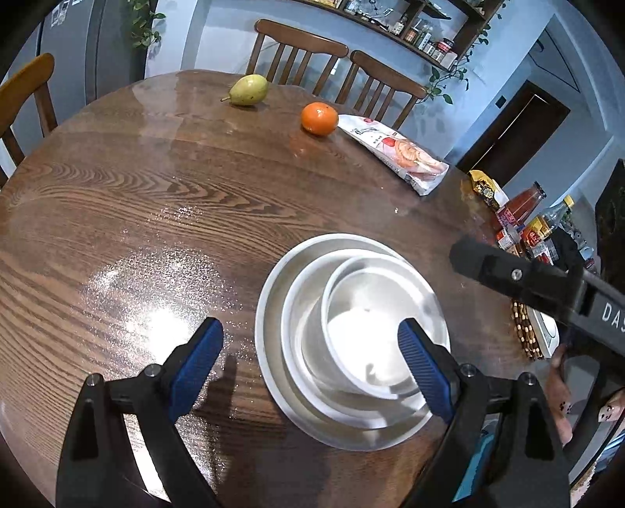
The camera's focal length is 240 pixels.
- Is the spot at pixel [357, 182] in excess of 0.5 meters from the lens?
- No
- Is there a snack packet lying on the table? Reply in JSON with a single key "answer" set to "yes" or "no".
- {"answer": "yes"}
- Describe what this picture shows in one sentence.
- A gripper with blue pads reaches toward a nested stack of white dishes on a round wooden table, with a green fruit, an orange fruit, a snack packet and some bottles further back.
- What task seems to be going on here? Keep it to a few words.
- Stacking or unstacking white dishes
- From where the camera sits, does the spot at pixel [241, 57] lie nearer than the spot at [297, 313]?
- No
